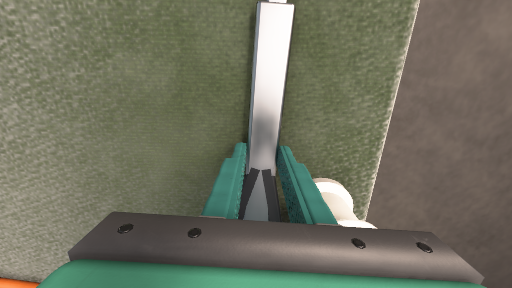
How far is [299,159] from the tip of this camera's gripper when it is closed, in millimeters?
44

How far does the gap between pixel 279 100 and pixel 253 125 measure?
0.116 ft

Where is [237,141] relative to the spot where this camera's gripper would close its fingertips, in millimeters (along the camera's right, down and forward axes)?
(-27, -14, 3)

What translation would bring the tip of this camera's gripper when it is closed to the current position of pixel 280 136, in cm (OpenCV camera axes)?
(2.0, -2.0, 0.1)

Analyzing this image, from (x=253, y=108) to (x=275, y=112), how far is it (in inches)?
0.87

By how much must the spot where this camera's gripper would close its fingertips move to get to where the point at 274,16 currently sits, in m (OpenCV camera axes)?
(0.009, -0.120, -0.045)

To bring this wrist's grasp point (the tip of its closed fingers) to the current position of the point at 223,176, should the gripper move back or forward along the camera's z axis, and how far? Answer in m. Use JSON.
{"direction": "back", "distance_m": 0.078}

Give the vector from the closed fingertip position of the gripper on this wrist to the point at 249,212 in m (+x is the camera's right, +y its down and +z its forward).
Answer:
(-0.014, 0.069, 0.018)

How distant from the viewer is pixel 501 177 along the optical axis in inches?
41.26

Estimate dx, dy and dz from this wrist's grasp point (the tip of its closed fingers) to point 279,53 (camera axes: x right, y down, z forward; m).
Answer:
(0.015, -0.093, -0.036)

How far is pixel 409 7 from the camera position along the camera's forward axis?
0.171 meters

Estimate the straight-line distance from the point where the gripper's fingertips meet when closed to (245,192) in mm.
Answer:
48

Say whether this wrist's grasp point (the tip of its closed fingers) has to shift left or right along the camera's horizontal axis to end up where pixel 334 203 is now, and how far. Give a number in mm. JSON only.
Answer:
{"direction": "right", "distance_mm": 73}

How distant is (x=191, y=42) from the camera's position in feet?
0.592

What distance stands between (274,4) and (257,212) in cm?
20.9

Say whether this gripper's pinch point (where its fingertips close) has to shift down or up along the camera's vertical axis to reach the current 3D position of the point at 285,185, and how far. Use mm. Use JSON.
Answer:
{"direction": "down", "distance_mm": 22}

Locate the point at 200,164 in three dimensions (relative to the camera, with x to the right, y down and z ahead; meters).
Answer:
(-0.064, 0.024, 0.220)

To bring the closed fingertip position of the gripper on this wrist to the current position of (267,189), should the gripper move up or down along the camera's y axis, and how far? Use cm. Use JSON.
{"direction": "down", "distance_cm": 4.0}

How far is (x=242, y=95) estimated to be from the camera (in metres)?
0.196

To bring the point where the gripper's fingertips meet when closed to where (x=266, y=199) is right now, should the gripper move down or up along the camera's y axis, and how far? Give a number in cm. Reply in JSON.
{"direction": "down", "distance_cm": 5.2}
